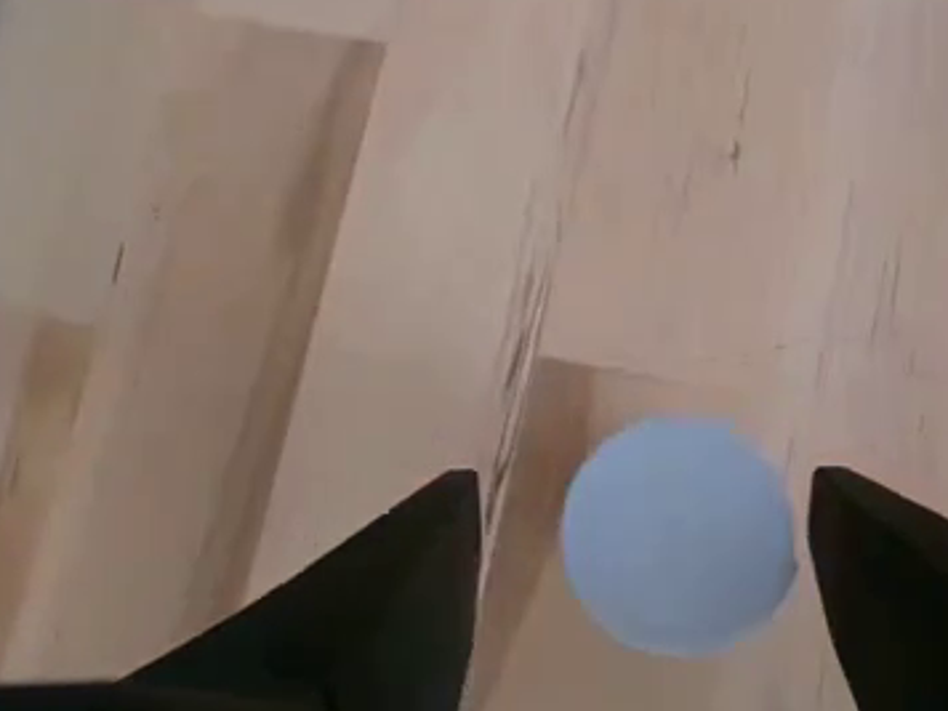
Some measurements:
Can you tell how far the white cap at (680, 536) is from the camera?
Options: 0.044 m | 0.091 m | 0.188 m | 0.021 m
0.091 m
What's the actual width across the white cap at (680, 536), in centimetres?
2.4 cm
